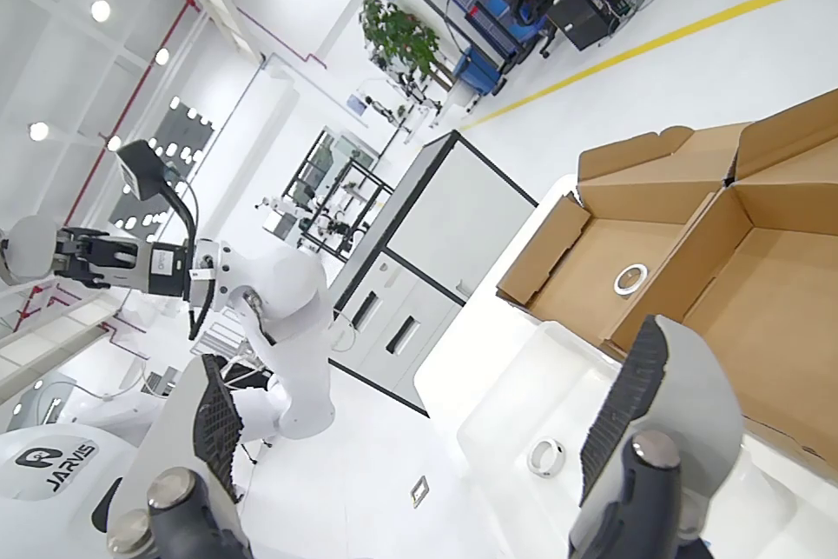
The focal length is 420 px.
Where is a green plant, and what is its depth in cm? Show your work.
Pixel: (397, 36)
Edges: (360, 15), (434, 57)
Size in the image = sqrt((434 - 360)^2 + (57 - 15)^2) = 85 px
True size ≈ 98.6 cm
Distance = focal length * true size / size in the image = 420 * 98.6 / 85 = 487.2 cm
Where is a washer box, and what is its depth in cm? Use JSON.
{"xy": [640, 189], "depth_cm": 57.8}
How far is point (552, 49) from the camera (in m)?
4.40
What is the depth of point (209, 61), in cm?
514.3
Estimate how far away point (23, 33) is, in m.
3.08
